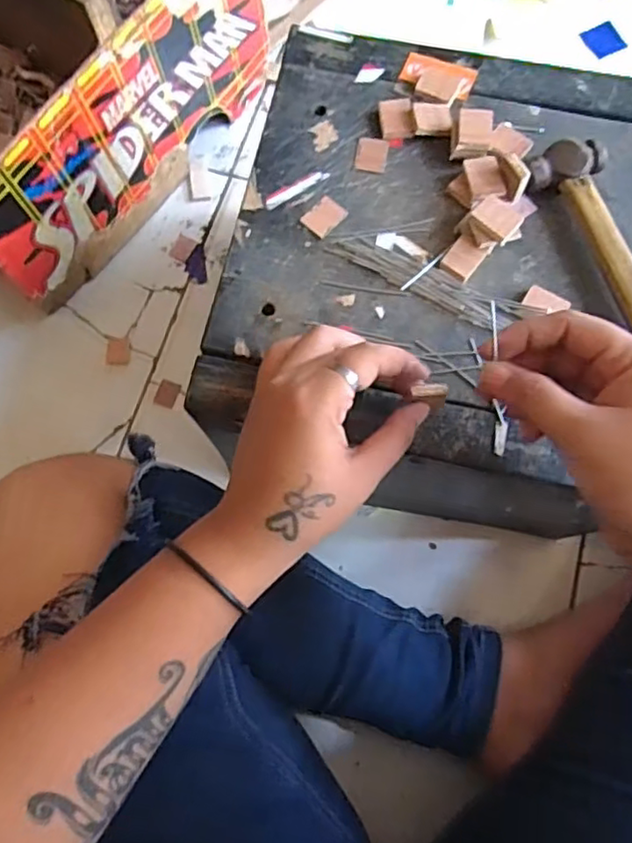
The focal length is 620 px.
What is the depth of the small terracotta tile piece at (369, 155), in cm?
38.5
